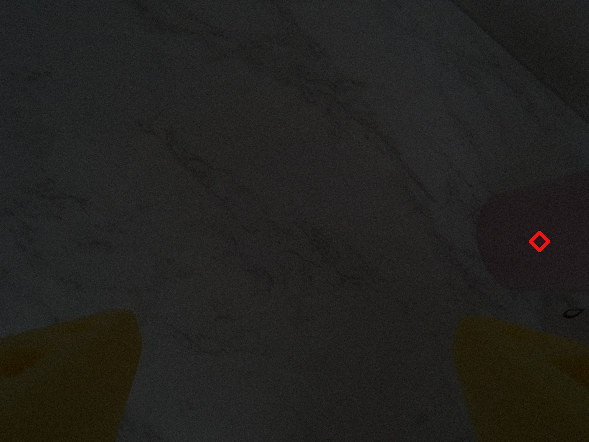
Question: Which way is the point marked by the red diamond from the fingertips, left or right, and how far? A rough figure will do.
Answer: right: 21 cm

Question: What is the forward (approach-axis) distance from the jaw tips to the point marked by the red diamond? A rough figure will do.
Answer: 20 cm

